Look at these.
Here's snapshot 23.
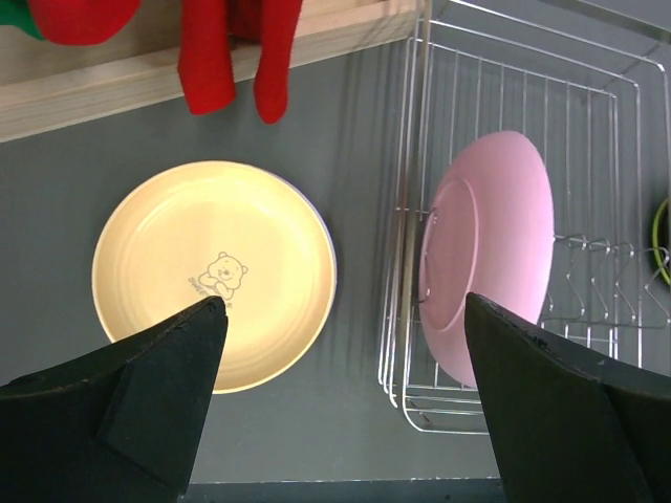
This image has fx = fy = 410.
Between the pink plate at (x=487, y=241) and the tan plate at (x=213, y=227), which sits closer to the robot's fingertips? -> The pink plate.
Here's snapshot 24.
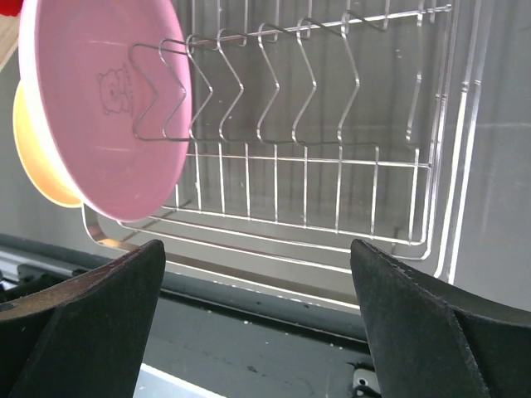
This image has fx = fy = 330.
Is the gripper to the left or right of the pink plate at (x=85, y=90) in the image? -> Right.
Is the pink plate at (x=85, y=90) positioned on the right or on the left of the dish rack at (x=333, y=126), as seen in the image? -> Left.
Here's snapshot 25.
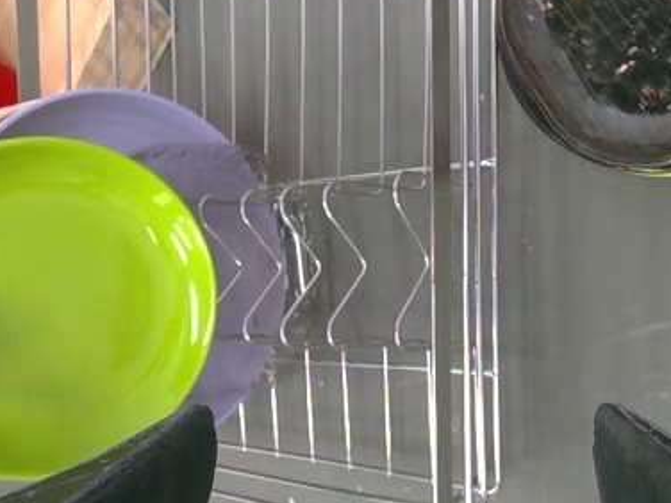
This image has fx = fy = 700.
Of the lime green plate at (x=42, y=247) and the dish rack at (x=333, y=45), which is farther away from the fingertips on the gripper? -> The dish rack.
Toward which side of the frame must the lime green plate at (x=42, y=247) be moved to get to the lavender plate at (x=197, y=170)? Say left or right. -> Right.
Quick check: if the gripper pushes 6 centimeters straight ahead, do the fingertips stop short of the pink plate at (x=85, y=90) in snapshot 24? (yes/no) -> Yes.
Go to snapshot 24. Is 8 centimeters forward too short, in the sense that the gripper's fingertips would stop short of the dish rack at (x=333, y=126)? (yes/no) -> Yes.
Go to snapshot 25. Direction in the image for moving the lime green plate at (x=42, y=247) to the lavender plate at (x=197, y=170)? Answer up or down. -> Up.
